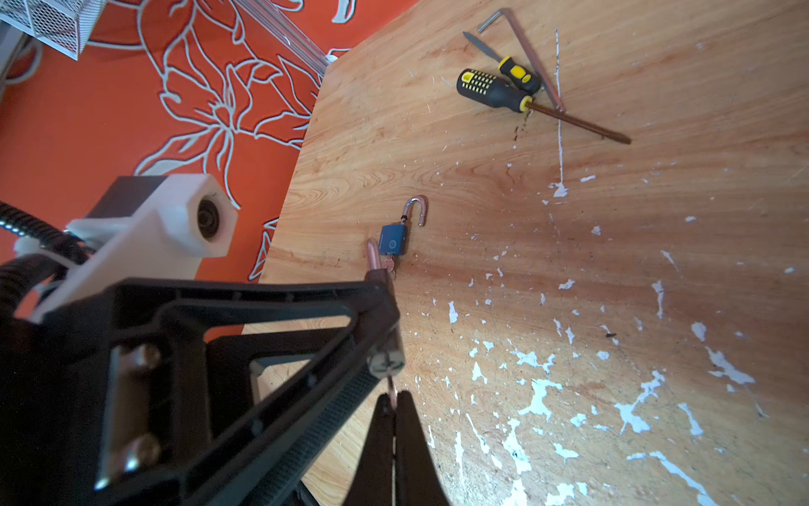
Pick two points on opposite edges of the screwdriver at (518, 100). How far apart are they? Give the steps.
True size ≈ 18.3 cm
Opposite edges: (458, 79), (630, 139)
Size in the image = √((630 - 458)² + (139 - 79)²) = 182 px
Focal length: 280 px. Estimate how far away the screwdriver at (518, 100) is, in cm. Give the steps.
Distance = focal length · true size / size in the image = 280 · 18.3 / 182 = 28.2 cm
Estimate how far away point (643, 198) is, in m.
0.204
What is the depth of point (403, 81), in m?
0.460
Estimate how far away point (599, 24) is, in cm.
26.4
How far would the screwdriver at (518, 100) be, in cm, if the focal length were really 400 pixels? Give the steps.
Distance = focal length · true size / size in the image = 400 · 18.3 / 182 = 40.2 cm
